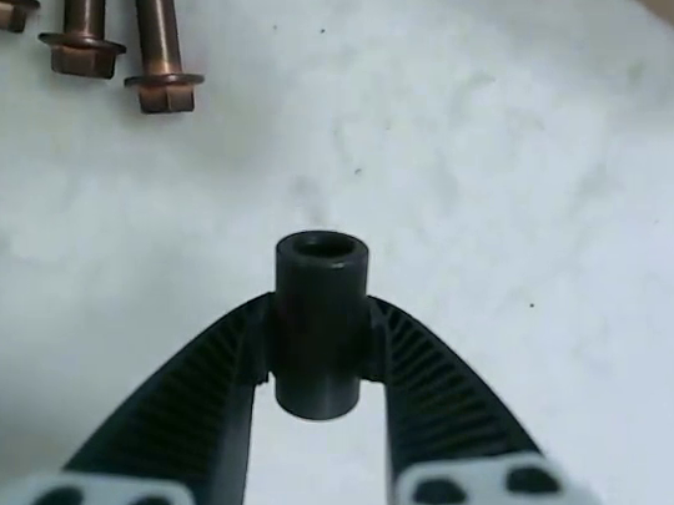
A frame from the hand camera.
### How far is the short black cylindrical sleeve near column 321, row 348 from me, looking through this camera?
118 millimeters.

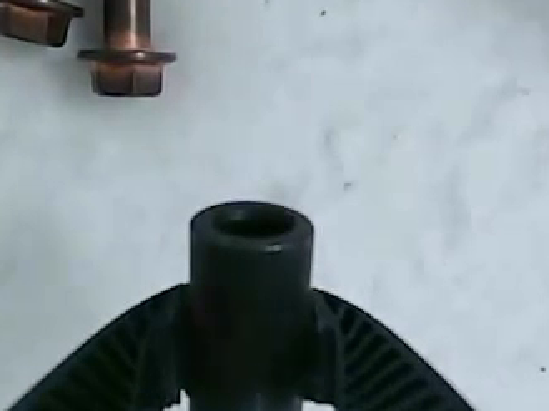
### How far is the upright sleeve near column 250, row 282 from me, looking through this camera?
112 millimeters.

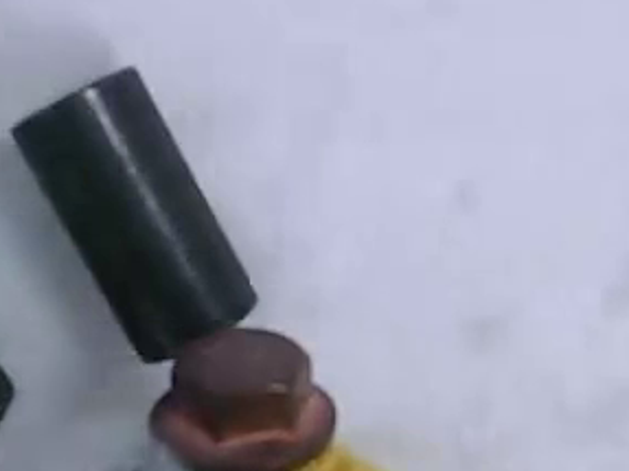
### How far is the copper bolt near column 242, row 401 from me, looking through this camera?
111 millimeters.

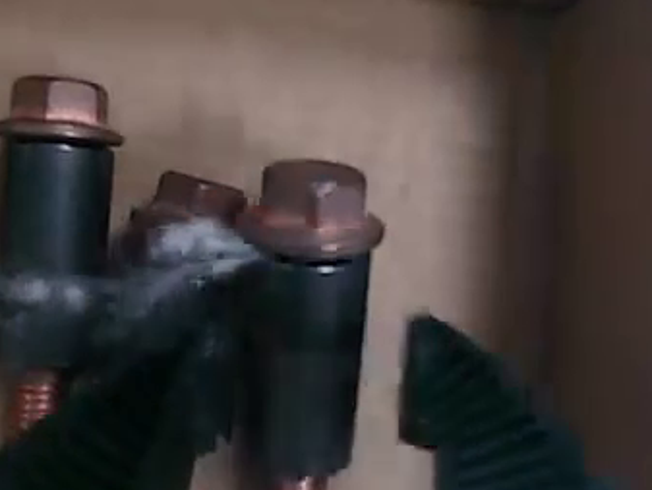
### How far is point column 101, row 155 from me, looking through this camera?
140 millimeters.

